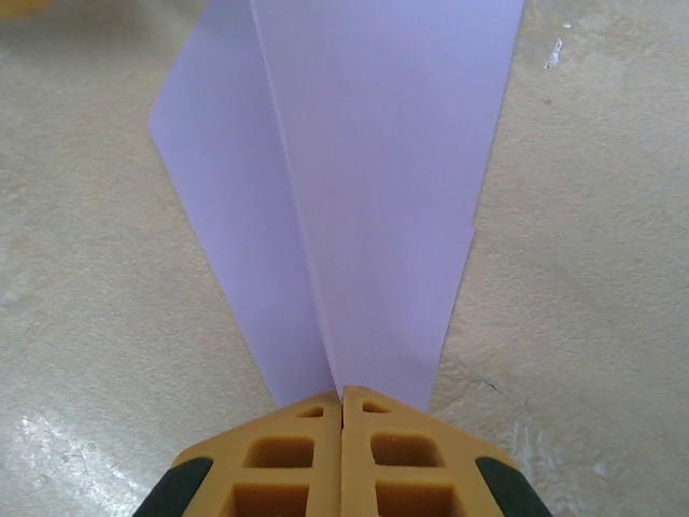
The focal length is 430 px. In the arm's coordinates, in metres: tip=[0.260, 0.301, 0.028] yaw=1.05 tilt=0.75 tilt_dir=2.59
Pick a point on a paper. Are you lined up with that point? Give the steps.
Paper: at (324, 140)
Going straight down, the gripper lands at: (343, 404)
Error right in the image ≈ -0.007 m
Error up in the image ≈ 0.076 m
Image right, in the arm's axes = (cos(yaw), sin(yaw)) = (cos(1.05), sin(1.05)) = (0.498, 0.867)
Image up, in the arm's axes = (-sin(yaw), cos(yaw)) = (-0.867, 0.498)
Move = error right * image right + error up * image up = -0.007 * (0.498, 0.867) + 0.076 * (-0.867, 0.498) = (-0.069, 0.032) m
Target = tip + move = (0.260, 0.301) + (-0.069, 0.032) = (0.191, 0.333) m
Length of the move = sqrt((-0.069)^2 + 0.032^2) = 0.076 m
Lined up (within 0.02 m)? 0.076 >= 0.02, so no
